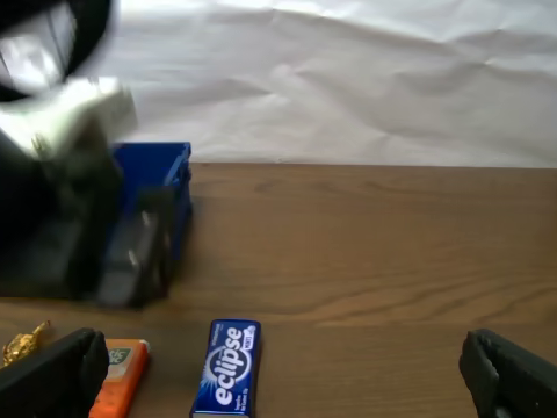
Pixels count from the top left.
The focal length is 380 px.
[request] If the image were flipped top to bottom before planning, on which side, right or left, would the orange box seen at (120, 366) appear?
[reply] left
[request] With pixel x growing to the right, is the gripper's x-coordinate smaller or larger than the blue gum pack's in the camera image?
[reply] larger
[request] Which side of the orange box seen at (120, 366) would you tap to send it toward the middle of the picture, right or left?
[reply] left
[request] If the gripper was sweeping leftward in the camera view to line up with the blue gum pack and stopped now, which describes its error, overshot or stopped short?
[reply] stopped short
